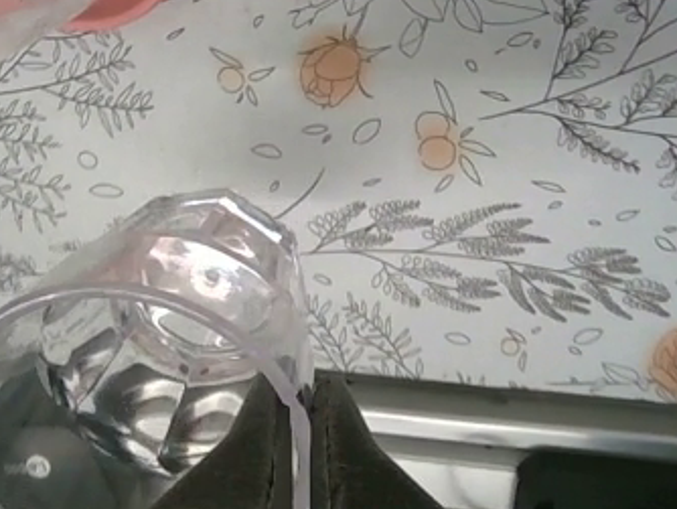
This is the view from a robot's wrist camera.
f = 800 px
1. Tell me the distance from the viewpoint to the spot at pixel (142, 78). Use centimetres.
Around 24 cm.
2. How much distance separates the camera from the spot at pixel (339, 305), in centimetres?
Around 26 cm.
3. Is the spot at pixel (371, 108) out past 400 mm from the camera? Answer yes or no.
No.
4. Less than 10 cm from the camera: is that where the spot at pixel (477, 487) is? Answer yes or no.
No.
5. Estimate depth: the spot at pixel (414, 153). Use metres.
Around 0.23 m.
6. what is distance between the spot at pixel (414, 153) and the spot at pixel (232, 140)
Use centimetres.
Around 6 cm.
